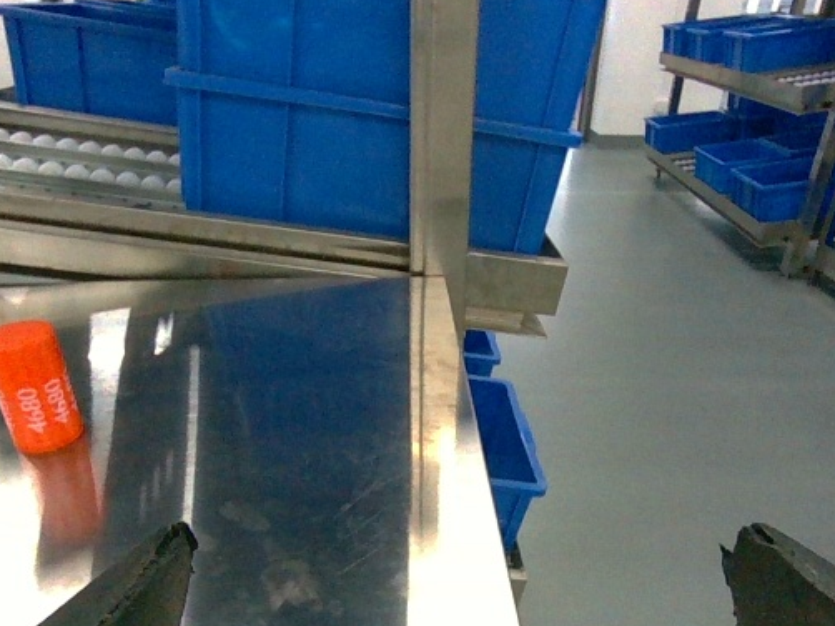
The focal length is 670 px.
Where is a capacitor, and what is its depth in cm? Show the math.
Position in the image: (32, 387)
Endpoints: (11, 323), (54, 451)
Apparent span = √((54 - 11)² + (451 - 323)²) = 135 px
Real span ≈ 9.3 cm
Depth = focal length × real span / apparent span = 670 × 9.3 / 135 = 46.2 cm
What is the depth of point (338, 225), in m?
0.838
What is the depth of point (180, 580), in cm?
10.0
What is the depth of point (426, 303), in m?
0.709
